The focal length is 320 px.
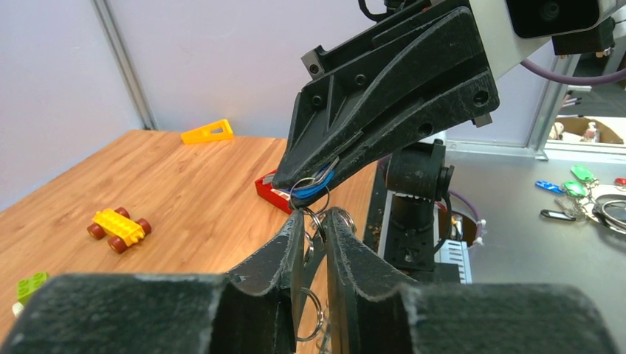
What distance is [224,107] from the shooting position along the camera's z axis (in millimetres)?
859

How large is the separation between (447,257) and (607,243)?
23.8 centimetres

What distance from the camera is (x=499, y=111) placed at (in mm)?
679

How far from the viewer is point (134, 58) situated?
0.84 metres

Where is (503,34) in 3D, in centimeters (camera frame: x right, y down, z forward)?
(9.4, -7.4, 16.1)

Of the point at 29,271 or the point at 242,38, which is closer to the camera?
the point at 29,271

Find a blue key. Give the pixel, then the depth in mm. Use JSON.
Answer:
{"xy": [319, 182], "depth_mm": 145}

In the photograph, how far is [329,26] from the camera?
0.68 m

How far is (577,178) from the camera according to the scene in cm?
58.8

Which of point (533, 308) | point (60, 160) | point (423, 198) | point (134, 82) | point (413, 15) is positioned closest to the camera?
point (533, 308)

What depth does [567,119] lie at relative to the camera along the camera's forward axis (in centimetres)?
205.5

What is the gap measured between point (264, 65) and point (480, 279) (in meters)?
0.63

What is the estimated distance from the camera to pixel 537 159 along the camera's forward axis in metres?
0.65

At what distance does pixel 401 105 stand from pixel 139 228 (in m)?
0.50

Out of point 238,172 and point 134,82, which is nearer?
point 238,172

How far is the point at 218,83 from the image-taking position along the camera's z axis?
0.82m

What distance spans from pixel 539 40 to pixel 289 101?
67.7 centimetres

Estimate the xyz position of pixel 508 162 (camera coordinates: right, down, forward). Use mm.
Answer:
(391, -36, 655)
